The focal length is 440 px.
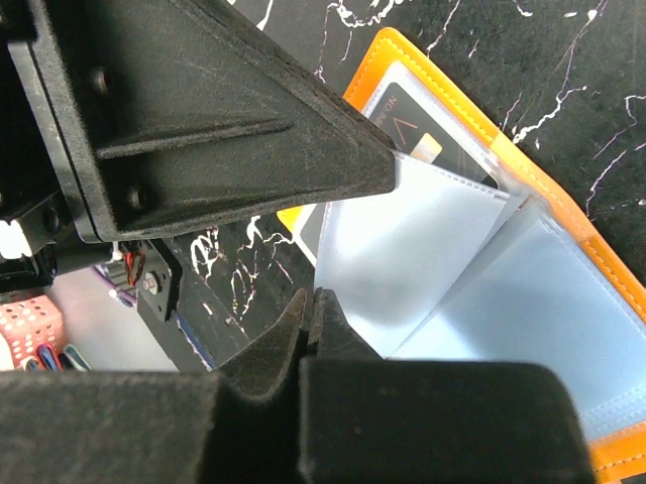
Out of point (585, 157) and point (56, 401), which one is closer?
point (56, 401)

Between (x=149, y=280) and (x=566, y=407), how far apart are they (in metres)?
0.367

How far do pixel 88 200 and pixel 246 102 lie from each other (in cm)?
4.7

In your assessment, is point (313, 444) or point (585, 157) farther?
point (585, 157)

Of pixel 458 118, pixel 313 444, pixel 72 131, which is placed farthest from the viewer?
pixel 458 118

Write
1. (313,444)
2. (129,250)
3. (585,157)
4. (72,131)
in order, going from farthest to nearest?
(129,250) > (585,157) > (72,131) > (313,444)

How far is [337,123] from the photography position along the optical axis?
11.8 centimetres

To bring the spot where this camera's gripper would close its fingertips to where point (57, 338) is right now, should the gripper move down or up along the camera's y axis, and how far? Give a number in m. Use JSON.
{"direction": "down", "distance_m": 0.131}

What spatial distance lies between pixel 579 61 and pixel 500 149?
0.032 m

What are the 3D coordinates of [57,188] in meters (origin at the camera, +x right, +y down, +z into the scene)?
(-0.066, -0.013, 0.111)

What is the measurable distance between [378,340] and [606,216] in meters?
0.087

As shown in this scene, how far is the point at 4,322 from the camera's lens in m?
0.641

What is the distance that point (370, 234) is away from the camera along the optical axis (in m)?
0.142

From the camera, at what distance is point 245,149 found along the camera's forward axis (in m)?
0.121

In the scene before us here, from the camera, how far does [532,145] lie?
13.4cm

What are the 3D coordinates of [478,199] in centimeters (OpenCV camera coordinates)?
(4.5, -1.2, 12.5)

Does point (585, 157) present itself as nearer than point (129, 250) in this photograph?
Yes

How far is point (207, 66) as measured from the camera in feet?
0.359

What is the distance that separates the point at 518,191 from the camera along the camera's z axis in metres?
0.134

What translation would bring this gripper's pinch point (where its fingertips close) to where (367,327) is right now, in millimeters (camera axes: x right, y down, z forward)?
(20, 13, 14)

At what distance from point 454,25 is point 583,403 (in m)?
0.126

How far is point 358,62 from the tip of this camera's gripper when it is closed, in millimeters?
95

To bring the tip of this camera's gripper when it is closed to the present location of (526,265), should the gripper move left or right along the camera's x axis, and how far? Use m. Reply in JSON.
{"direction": "right", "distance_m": 0.065}

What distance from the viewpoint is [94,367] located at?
2.066 feet

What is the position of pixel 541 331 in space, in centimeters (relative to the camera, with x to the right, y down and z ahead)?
(6.7, 2.7, 13.2)

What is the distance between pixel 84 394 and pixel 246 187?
0.318ft

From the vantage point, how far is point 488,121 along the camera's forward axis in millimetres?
140
